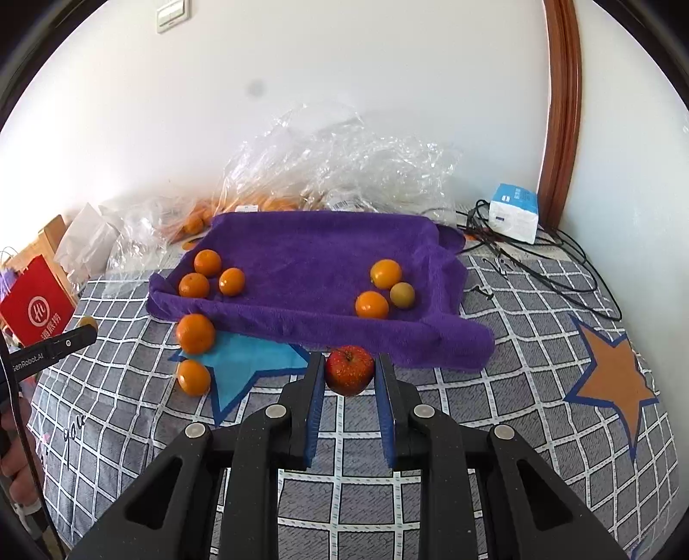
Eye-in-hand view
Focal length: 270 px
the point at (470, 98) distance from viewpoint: 370 mm.
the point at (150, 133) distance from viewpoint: 397 mm.
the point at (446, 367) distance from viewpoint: 220 mm.
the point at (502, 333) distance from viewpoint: 235 mm.
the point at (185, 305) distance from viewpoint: 254 mm.
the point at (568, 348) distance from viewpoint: 214 mm.
